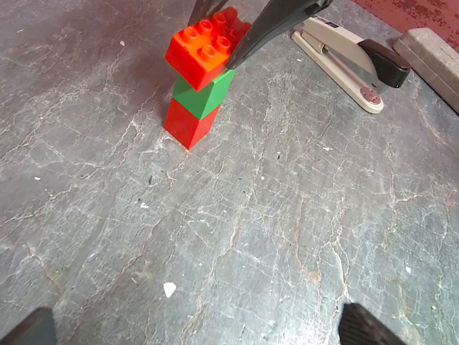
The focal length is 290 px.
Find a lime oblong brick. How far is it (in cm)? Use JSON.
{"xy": [199, 102], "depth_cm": 22.7}
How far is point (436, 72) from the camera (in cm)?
44.8
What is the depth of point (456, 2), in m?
0.516
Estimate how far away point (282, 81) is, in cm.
36.4
